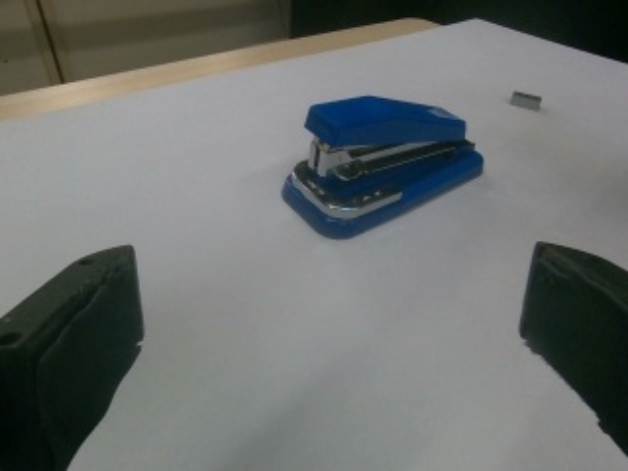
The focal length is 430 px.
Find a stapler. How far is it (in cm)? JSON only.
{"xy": [393, 154], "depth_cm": 24.7}
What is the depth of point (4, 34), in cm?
114.9
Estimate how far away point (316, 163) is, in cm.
22.6
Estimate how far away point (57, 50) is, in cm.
125.9
